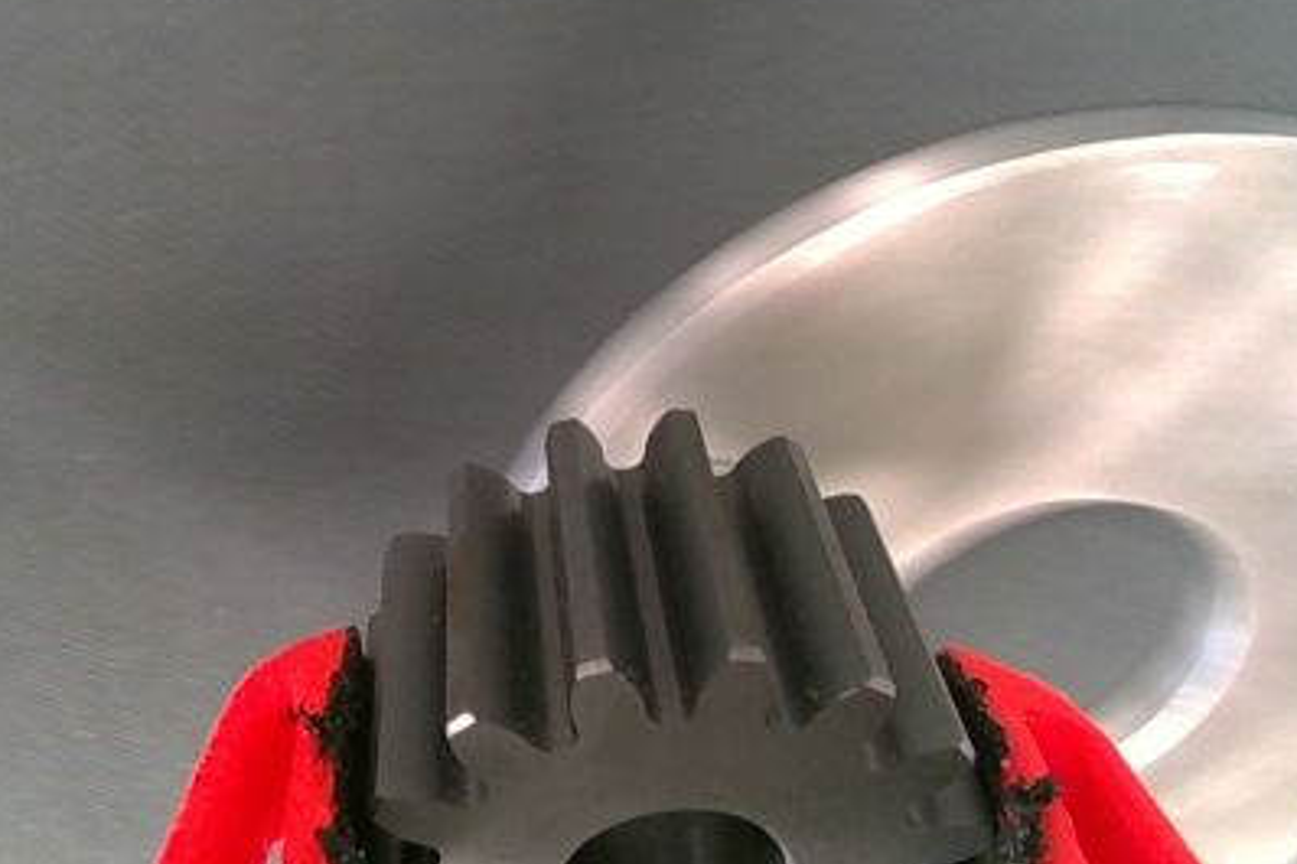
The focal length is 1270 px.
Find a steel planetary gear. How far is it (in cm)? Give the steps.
Position in the image: (676, 767)
Edges: (376, 748), (955, 720)
Span in the image = √((955 − 376)² + (748 − 720)²) = 580 px
Physical span ≈ 3.6 cm
Depth = focal length × physical span / span in the image = 1270 × 3.6 / 580 = 7.9 cm
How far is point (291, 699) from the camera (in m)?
0.082
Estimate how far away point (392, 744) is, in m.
0.079
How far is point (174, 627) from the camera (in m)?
0.144
